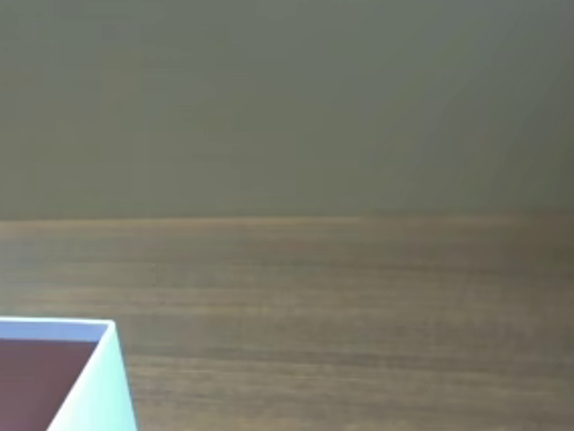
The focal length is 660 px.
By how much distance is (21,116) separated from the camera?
24.60 inches

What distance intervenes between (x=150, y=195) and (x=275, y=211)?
12.6 cm

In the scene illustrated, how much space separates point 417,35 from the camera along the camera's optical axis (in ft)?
1.854

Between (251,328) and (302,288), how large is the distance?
68 millimetres

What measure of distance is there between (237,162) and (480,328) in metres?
0.277

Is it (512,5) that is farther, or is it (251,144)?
(251,144)

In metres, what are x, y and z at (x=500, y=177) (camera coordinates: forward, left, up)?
(0.613, -0.191, 0.034)

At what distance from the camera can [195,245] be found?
59.9cm

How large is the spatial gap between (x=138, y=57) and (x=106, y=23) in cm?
4.1

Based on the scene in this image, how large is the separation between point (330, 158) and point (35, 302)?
29.2 cm

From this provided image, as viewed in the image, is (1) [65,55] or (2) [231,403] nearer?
(2) [231,403]

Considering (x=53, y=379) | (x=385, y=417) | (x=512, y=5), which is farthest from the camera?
(x=512, y=5)

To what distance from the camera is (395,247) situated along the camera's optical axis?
0.575 m

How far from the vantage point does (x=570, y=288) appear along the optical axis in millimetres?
503

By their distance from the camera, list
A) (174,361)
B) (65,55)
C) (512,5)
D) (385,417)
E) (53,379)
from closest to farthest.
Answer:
(53,379), (385,417), (174,361), (512,5), (65,55)

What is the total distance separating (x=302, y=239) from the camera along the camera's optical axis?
1.957 ft

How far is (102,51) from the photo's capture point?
23.33 inches

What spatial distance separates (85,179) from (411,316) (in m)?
0.355

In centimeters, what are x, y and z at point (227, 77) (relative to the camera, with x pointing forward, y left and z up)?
(59.4, 5.5, 12.4)

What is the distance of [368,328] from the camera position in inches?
18.21

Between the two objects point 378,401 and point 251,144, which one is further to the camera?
point 251,144

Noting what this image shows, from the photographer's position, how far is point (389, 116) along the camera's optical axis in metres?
0.597

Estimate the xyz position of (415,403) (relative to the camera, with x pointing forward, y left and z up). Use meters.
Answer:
(0.389, -0.074, -0.110)
